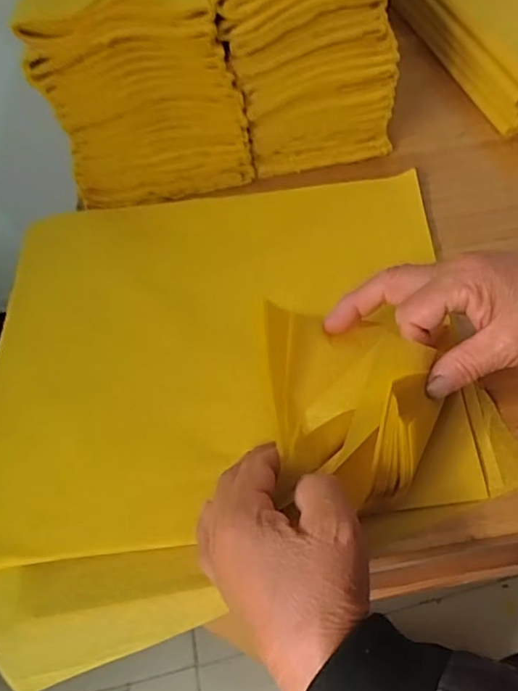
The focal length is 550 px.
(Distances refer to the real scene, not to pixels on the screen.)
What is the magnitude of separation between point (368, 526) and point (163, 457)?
130mm

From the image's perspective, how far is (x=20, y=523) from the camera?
0.335 metres

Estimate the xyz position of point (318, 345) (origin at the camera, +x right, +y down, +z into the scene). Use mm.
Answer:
(38, 4, 324)

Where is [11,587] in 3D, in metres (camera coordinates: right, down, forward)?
(-0.134, 0.139, 0.316)

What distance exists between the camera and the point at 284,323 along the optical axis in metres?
0.329

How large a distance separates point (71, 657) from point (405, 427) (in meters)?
0.221

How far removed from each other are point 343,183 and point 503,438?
0.267m

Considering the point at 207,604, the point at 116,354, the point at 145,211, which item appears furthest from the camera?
the point at 145,211

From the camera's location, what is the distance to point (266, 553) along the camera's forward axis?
0.749ft

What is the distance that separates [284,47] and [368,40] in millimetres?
63

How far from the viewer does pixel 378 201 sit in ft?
1.539

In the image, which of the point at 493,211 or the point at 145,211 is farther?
the point at 145,211

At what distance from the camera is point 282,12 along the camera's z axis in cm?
43.3

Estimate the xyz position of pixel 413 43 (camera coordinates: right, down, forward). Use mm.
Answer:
(172, -303, 622)

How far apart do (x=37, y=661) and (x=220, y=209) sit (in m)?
0.347

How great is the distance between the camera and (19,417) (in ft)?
1.244

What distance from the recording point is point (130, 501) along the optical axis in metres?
0.328

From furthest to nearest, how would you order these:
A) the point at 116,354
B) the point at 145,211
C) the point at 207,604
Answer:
the point at 145,211
the point at 116,354
the point at 207,604

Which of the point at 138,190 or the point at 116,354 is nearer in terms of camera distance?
the point at 116,354

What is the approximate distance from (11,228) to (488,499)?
84.5 centimetres

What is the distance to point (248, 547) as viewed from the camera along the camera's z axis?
9.21 inches

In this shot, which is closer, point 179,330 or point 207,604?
point 207,604

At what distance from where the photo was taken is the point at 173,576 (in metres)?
0.299
